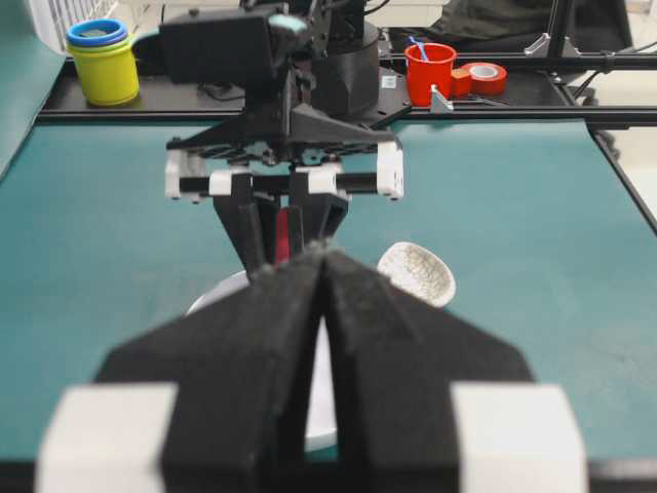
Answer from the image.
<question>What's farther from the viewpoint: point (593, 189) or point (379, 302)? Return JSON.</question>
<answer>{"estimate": "point (593, 189)"}</answer>
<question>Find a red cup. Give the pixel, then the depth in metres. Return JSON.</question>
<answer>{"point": [430, 70], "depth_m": 0.799}</answer>
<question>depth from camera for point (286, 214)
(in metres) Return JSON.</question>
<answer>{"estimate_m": 0.376}</answer>
